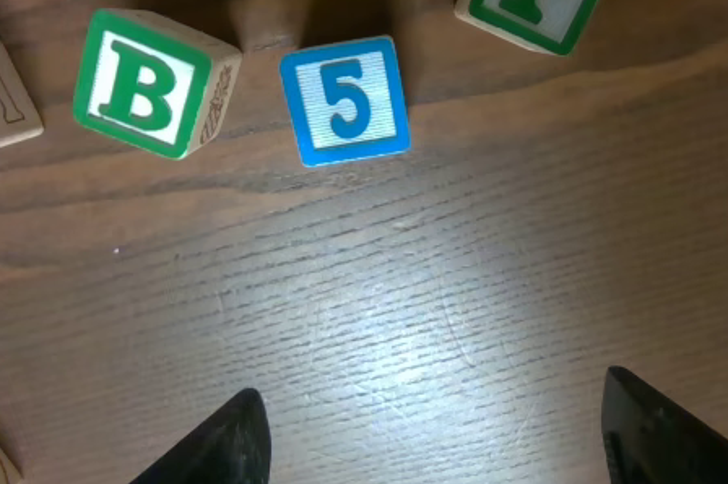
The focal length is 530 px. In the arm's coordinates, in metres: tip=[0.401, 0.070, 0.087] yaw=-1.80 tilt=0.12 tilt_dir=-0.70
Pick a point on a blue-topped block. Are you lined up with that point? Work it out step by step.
Blue-topped block: at (343, 83)
Spot straight below the gripper: (405, 243)
Error right in the image ≈ -0.016 m
Error up in the image ≈ 0.057 m
Image right, in the arm's axes = (cos(yaw), sin(yaw)) = (cos(-1.80), sin(-1.80)) = (-0.227, -0.974)
Image up, in the arm's axes = (-sin(yaw), cos(yaw)) = (0.974, -0.227)
Move = error right × image right + error up × image up = -0.016 × (-0.227, -0.974) + 0.057 × (0.974, -0.227) = (0.059, 0.003) m
Target = tip + move = (0.401, 0.070) + (0.059, 0.003) = (0.460, 0.073) m
Distance to move = √(0.059² + 0.003²) = 0.059 m
Lined up (within 0.02 m)? 0.059 ≥ 0.02, so no
